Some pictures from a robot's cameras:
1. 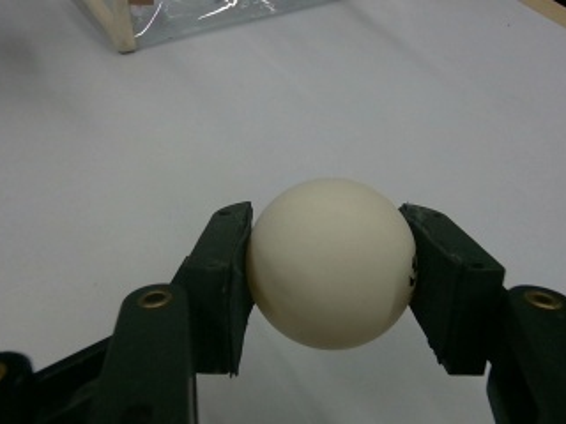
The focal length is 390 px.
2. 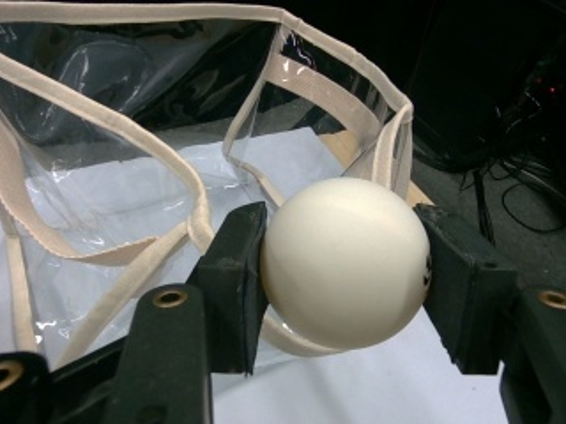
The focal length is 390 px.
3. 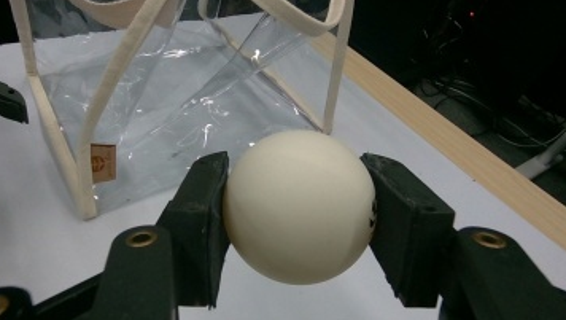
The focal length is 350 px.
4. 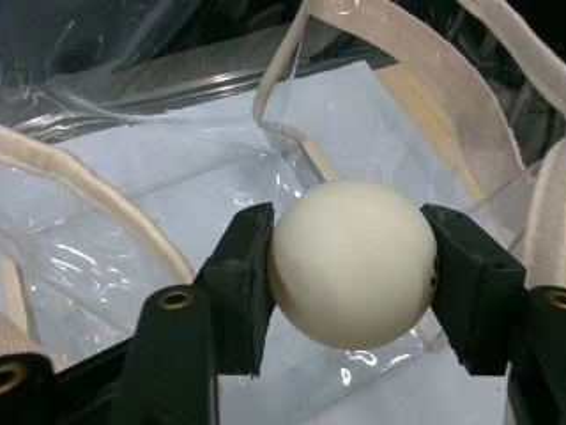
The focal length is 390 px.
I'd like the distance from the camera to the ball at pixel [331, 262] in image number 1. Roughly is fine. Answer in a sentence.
Measured from the camera, the ball at pixel [331, 262] in image number 1 is 65 millimetres away.
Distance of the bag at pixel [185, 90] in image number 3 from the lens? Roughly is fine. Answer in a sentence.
The distance between the lens and the bag at pixel [185, 90] in image number 3 is 387 millimetres.
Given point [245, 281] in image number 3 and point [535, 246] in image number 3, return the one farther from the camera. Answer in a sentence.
As for point [245, 281] in image number 3 and point [535, 246] in image number 3, the farther away is point [535, 246] in image number 3.
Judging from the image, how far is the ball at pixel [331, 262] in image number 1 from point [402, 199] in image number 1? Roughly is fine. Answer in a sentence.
Measured in 3D, the distance from the ball at pixel [331, 262] in image number 1 to point [402, 199] in image number 1 is 146 millimetres.
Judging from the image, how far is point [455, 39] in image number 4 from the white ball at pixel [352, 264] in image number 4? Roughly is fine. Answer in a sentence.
A straight line from point [455, 39] in image number 4 to the white ball at pixel [352, 264] in image number 4 would be 165 millimetres long.
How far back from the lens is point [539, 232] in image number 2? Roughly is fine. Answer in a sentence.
Point [539, 232] in image number 2 appears at a camera distance of 1390 millimetres.
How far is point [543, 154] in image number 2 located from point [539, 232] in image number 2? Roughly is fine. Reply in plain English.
Straight-line distance, point [543, 154] in image number 2 to point [539, 232] in image number 2: 522 millimetres.
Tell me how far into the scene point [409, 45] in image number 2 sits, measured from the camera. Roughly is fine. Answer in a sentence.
The scene depth at point [409, 45] in image number 2 is 1249 millimetres.
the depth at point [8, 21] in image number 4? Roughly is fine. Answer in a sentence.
The distance between the camera and point [8, 21] in image number 4 comes out to 166 millimetres.
